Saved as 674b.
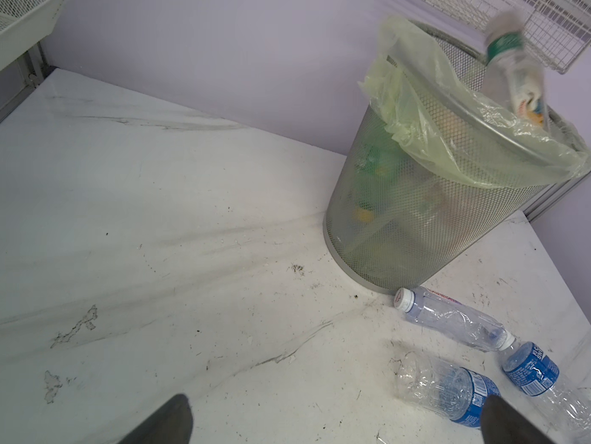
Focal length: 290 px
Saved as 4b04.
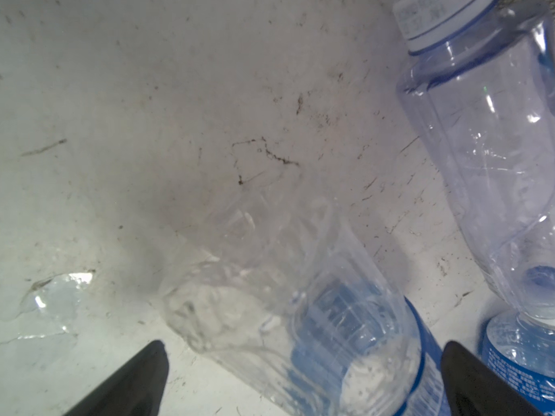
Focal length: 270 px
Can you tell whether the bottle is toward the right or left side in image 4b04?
right
